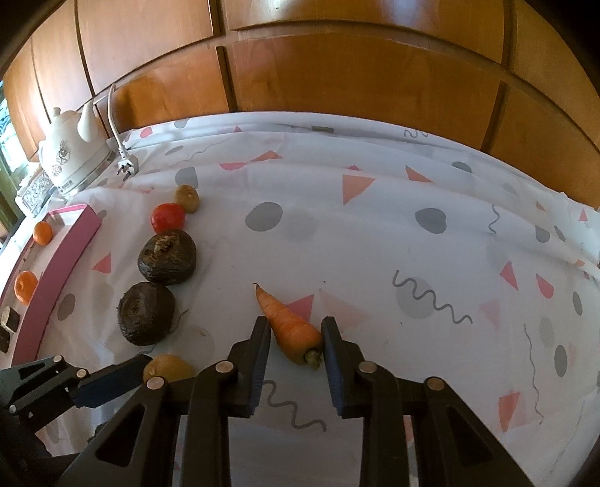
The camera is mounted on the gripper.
Is the spot at pixel (x=206, y=322) farther from the camera than the spot at pixel (x=351, y=103)? (yes/no)
Answer:
no
What distance is the spot at pixel (x=277, y=138) from the camera at?
Answer:
254 mm
Distance between the spot at pixel (x=351, y=103) and the spot at pixel (x=237, y=422) please
Answer:
344 mm
Which is nearer in depth, the spot at pixel (x=326, y=237) or the spot at pixel (x=237, y=422)?
Answer:
the spot at pixel (x=237, y=422)
For the log: distance between the spot at pixel (x=206, y=322) and the spot at pixel (x=131, y=342)?
Answer:
54 mm
Along the viewing direction, how far away is the spot at pixel (x=131, y=342)?
Answer:
112 mm
The spot at pixel (x=267, y=116) is how far from the camera?
Answer:
272 mm
